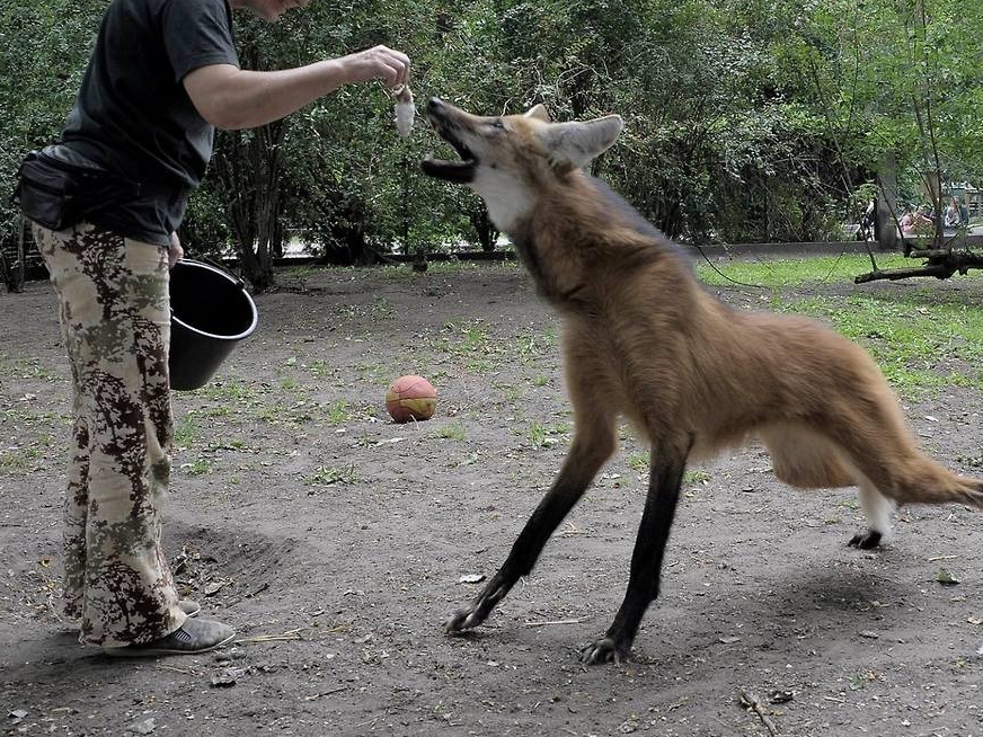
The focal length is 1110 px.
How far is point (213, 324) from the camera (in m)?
3.34
